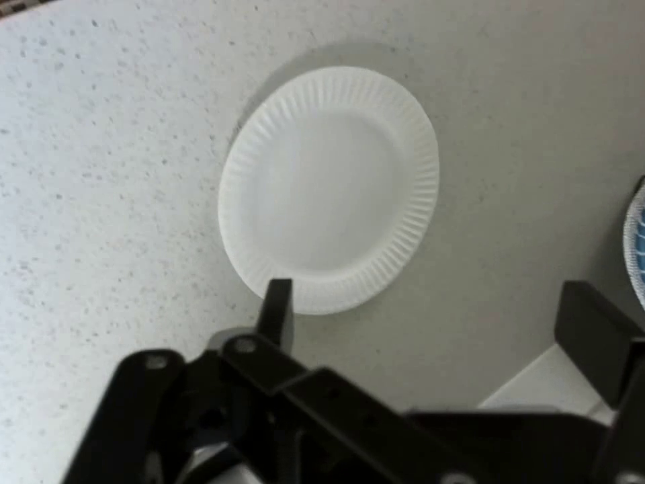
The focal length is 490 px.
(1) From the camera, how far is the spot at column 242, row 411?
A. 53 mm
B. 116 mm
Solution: B
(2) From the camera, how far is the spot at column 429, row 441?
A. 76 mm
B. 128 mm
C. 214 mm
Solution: A
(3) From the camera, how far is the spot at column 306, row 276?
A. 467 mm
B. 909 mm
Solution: A
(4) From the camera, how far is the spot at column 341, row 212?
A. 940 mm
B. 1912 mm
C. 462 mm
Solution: C
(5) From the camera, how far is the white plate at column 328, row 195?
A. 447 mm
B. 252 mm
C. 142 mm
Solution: A
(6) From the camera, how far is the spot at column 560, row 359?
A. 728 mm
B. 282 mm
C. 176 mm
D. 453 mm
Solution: A
